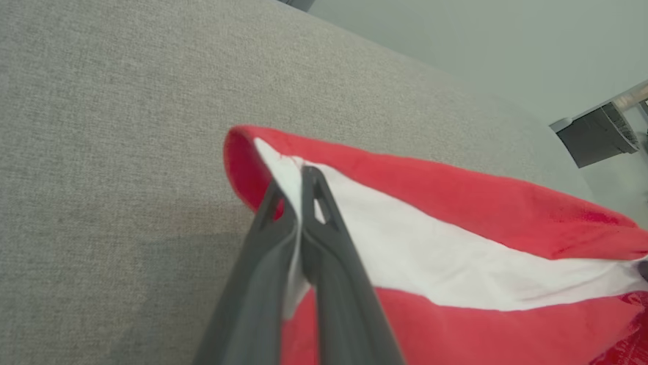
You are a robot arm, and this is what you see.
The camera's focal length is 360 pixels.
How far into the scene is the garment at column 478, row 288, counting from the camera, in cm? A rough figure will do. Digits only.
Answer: 20
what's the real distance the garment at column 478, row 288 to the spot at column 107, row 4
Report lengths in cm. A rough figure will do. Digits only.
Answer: 27
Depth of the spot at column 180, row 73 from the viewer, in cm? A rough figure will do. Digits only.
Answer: 21
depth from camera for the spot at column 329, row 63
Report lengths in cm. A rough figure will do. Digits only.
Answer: 32
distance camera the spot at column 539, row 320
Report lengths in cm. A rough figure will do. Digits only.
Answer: 22
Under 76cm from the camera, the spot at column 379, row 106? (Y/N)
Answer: Y
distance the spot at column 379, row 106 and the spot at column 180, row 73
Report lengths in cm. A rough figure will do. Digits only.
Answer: 18
